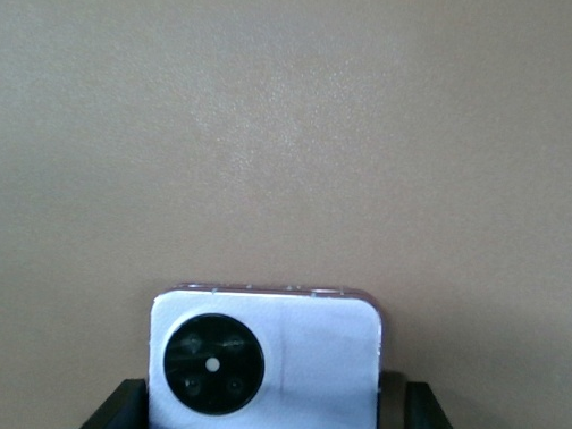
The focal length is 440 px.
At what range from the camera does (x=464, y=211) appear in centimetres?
14.8

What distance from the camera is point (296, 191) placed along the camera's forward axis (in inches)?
6.12

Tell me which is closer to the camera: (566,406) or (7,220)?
(566,406)

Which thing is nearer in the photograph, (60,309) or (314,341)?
(314,341)

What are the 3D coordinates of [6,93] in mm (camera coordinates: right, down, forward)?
(-104, -45, 171)

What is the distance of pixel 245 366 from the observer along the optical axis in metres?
0.133

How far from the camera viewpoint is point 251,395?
13.2cm

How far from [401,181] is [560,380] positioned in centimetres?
8.7

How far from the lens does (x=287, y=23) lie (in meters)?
0.159

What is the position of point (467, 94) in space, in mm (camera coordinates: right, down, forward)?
(63, -42, 150)

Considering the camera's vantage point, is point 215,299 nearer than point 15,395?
Yes

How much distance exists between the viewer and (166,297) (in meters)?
0.140

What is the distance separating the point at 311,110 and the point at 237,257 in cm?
5.8

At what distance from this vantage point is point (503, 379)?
14.3 centimetres

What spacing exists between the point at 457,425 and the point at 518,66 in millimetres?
126

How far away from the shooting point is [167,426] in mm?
136

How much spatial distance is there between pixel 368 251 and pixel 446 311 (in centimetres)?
3.4

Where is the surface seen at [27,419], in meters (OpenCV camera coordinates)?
(-0.095, 0.076, 0.163)

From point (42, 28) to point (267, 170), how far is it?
0.331 ft

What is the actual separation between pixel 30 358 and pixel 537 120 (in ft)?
0.659

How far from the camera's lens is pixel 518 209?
0.479 feet
